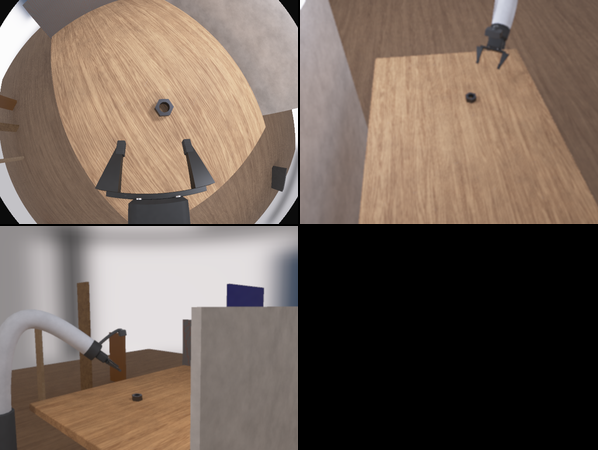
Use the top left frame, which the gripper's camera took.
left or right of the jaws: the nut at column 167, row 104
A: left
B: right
B
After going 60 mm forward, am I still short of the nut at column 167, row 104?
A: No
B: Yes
B
